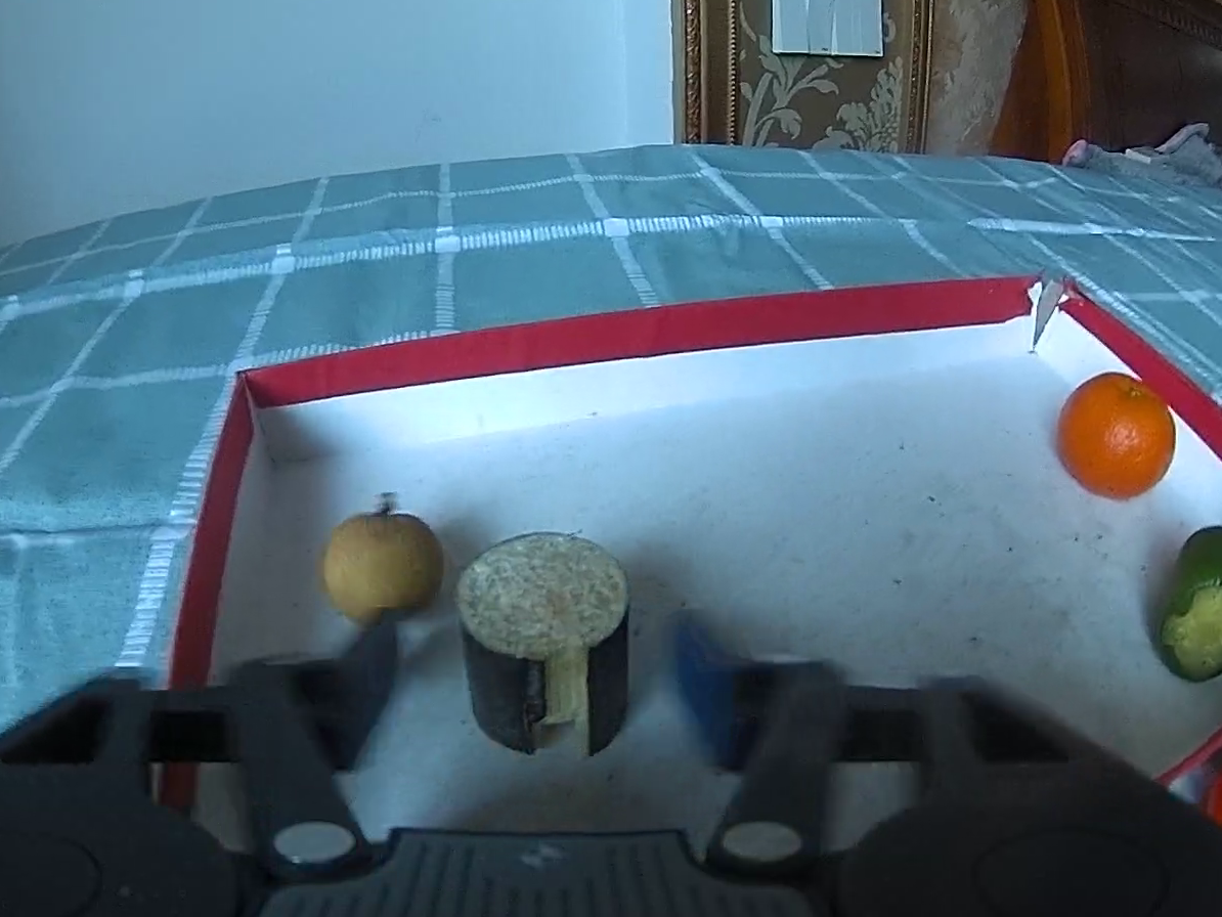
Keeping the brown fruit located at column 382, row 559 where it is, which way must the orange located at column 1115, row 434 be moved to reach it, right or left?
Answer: left
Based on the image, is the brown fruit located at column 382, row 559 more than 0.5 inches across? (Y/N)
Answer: Y
